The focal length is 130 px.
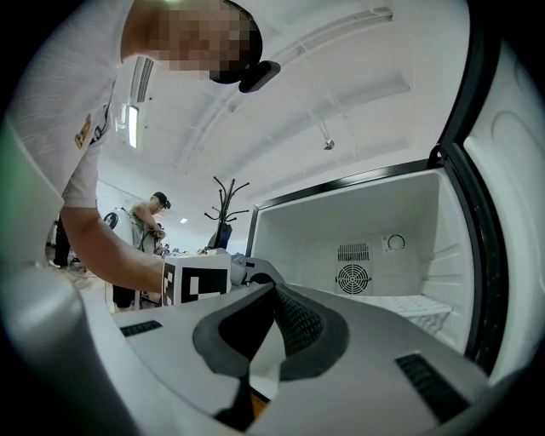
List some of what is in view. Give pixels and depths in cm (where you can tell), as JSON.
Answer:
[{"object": "wire shelf", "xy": [400, 306]}, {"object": "coat rack", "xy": [226, 203], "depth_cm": 111.3}]

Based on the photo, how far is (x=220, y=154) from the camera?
3.40 metres

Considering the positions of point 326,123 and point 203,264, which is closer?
point 203,264

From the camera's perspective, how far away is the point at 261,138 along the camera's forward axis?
2.93 metres

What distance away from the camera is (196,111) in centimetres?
213.7

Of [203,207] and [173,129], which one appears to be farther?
[203,207]

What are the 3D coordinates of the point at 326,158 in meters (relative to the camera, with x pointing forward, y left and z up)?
(3.192, -1.453, 1.583)

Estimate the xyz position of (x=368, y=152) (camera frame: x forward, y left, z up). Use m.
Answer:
(2.705, -2.474, 1.668)

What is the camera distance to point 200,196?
193.50 inches

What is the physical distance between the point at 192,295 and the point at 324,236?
1.298 ft

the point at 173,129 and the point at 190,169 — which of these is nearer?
the point at 173,129

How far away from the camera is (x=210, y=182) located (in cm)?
462.4

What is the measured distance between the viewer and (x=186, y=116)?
220.3cm

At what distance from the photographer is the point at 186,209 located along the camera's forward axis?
5.11 metres

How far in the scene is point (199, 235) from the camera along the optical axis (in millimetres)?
5950

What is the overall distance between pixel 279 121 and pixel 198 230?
19.348 ft

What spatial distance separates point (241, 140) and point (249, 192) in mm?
2335

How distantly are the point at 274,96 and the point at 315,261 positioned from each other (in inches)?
115.76
